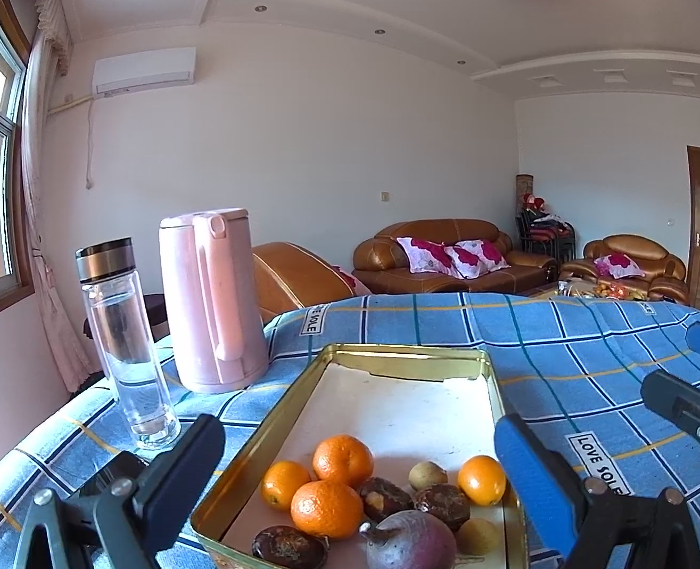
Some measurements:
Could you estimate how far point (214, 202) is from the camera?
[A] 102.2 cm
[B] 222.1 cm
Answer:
[B]
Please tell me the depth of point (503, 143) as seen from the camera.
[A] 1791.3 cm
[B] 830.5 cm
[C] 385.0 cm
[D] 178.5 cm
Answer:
[C]
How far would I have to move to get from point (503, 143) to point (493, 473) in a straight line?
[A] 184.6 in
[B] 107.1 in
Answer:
[A]
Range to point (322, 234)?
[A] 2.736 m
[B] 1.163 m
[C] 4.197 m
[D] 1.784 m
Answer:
[A]
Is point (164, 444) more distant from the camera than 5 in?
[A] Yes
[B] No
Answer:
[A]
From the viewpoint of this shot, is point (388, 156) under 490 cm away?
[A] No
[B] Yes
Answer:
[B]
